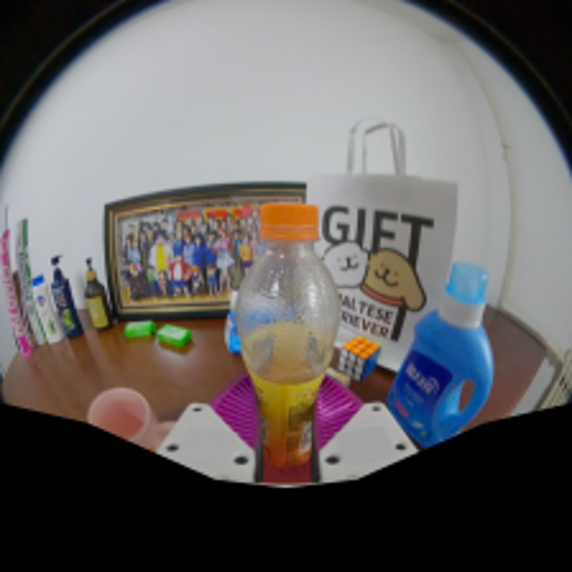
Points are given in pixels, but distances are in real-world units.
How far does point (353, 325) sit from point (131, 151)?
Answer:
My estimate is 79.6 cm.
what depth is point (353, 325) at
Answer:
The depth is 42.2 cm.
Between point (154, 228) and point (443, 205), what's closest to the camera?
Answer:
It looks like point (443, 205) is nearer.
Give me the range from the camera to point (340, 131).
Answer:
The depth is 57.0 cm.
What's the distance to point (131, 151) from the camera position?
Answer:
The camera is 46.5 cm from point (131, 151).
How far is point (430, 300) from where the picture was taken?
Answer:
It's about 30.1 cm away.
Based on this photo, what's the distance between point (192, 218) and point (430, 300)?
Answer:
Roughly 56.9 cm in a straight line.
